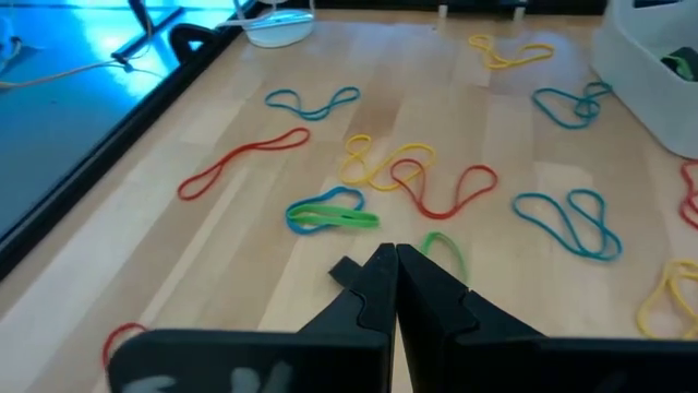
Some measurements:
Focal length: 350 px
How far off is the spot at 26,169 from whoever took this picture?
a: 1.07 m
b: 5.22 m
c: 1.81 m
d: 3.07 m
c: 1.81 m
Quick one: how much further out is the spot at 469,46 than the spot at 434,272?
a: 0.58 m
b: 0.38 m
b: 0.38 m
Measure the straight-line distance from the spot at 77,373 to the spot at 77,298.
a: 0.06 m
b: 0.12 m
a: 0.06 m
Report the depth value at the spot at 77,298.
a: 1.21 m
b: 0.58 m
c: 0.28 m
c: 0.28 m
